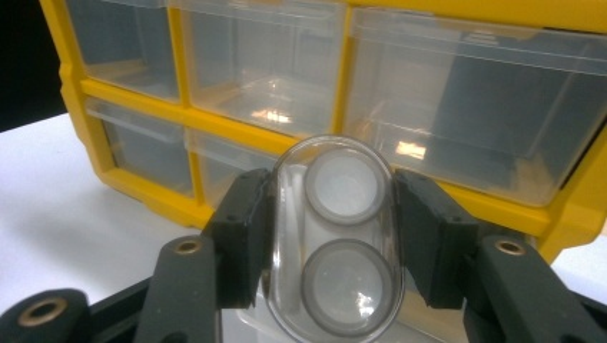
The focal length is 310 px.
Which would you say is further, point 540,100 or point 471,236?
point 540,100

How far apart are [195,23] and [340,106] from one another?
0.367ft

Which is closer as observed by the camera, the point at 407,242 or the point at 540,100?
the point at 407,242

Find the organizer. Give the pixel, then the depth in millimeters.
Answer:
(287, 79), 192 millimeters

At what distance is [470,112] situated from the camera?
15.2 cm

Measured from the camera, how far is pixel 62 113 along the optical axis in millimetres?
499

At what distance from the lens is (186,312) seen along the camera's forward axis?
5.1cm

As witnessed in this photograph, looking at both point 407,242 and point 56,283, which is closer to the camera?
point 407,242

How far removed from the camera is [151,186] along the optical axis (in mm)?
304

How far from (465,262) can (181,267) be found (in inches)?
2.42

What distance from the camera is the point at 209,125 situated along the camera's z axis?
22.8cm

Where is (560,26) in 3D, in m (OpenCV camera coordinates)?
(0.098, -0.056, 0.117)

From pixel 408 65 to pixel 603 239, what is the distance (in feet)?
1.079

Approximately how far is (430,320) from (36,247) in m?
0.319

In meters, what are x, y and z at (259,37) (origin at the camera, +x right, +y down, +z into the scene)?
(-0.026, -0.082, 0.188)

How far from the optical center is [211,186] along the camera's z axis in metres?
0.271

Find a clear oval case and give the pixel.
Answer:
(337, 236)

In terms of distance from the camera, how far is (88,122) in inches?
11.44

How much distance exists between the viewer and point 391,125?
0.173 metres
